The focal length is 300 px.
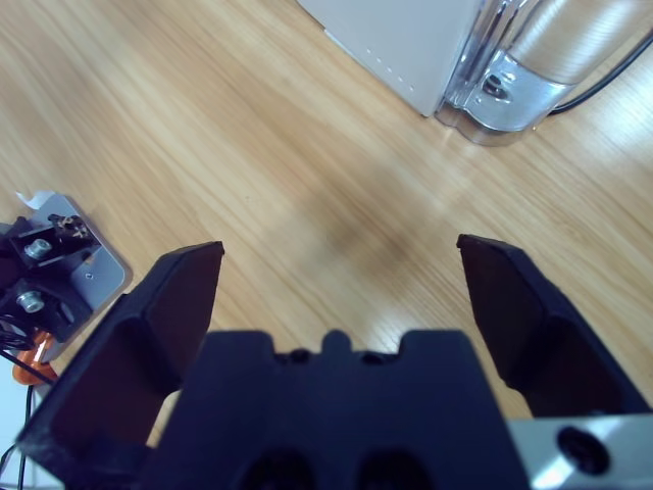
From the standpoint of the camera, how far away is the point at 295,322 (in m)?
0.24

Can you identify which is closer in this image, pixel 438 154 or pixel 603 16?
pixel 603 16

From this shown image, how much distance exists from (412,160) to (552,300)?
19.7 centimetres

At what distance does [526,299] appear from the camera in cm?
8.4

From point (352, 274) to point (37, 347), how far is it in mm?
263

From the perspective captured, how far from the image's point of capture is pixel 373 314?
9.45 inches

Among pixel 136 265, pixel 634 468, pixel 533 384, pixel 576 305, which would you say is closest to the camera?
pixel 634 468

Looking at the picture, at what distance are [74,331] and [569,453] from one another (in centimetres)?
32.7

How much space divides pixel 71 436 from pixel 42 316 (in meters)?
0.26

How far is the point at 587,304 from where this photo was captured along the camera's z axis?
0.752ft

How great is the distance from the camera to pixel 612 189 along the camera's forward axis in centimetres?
23.7

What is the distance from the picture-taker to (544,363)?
0.08 m

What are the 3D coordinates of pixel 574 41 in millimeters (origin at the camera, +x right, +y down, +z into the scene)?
(117, -106, 142)

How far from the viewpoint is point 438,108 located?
0.24m

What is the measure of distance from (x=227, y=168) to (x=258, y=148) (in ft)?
0.11

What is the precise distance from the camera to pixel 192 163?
10.51 inches

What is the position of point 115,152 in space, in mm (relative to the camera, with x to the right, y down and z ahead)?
(-200, -98, 274)

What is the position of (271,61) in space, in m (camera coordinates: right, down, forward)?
(-0.057, -0.179, 0.273)

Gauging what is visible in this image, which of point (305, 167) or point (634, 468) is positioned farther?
point (305, 167)

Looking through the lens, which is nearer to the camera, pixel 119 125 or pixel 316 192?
pixel 316 192

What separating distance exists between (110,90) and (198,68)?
88 mm

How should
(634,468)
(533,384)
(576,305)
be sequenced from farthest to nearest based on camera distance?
(576,305), (533,384), (634,468)

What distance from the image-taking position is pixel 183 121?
27.2 cm
